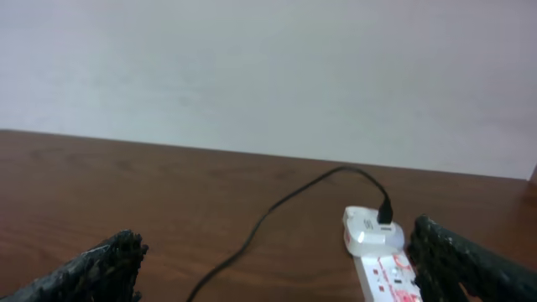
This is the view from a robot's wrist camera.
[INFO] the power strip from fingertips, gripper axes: 5.6 inches to the right; 7.7 inches down; 6.3 inches forward
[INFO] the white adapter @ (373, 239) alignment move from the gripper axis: 5.1 inches to the right; 6.5 inches down
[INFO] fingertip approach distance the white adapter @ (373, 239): 7.2 inches
